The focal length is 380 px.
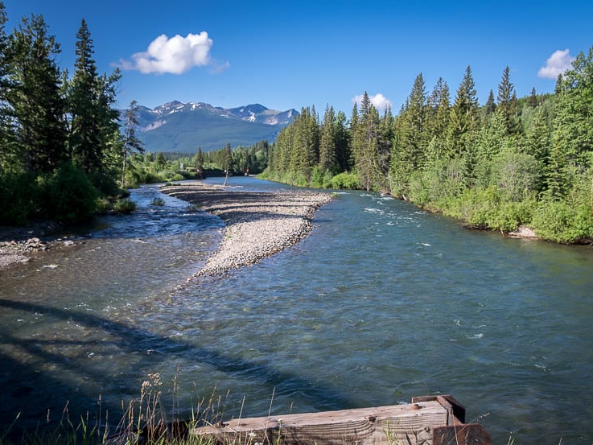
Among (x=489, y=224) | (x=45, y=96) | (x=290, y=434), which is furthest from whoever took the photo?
(x=45, y=96)

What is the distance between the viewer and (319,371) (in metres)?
8.70

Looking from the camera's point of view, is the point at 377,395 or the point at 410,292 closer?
the point at 377,395

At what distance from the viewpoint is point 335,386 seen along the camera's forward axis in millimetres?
8078

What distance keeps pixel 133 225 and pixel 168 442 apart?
2939 cm

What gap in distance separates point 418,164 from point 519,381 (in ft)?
160

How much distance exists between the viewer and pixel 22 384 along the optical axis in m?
8.26

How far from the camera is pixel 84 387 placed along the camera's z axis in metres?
8.09

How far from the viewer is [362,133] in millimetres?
76819

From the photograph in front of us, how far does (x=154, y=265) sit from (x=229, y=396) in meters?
11.8

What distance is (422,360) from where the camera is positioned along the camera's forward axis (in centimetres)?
911

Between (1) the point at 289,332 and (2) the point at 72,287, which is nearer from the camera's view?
(1) the point at 289,332

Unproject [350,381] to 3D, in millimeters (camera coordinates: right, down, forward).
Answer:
(1177, 3461, 8265)

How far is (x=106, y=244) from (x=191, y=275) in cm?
938

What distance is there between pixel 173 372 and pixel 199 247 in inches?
560

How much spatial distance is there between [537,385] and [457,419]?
686cm

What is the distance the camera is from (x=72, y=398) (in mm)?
7716

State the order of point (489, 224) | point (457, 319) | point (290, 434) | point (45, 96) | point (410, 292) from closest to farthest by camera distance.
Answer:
point (290, 434)
point (457, 319)
point (410, 292)
point (489, 224)
point (45, 96)

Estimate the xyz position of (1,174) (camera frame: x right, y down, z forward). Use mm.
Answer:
(-20079, -3290, 27077)

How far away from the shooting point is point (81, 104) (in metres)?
36.8

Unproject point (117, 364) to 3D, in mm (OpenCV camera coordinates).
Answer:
(-4065, 3251, 8940)

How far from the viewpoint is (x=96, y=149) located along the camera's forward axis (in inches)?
1581

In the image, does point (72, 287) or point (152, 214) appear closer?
point (72, 287)
